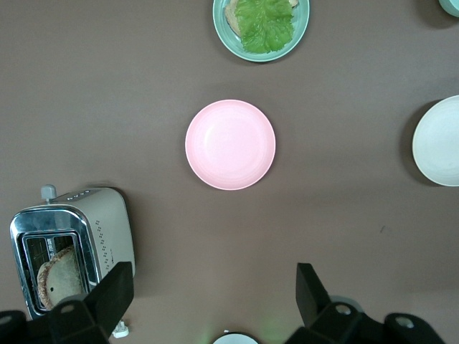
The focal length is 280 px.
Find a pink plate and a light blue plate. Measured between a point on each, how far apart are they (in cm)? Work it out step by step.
Pink plate: pixel (230, 141), depth ≈ 63.5 cm
Light blue plate: pixel (225, 32), depth ≈ 58.8 cm
Offset across the image ≈ 22.7 cm
Depth offset = 63.5 - 58.8 = 4.7 cm
Distance = sqrt(offset across the image^2 + depth offset^2) = sqrt(22.7^2 + 4.7^2) = 23.2 cm
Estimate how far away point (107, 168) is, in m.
0.658
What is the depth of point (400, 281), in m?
0.680
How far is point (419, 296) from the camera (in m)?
0.684
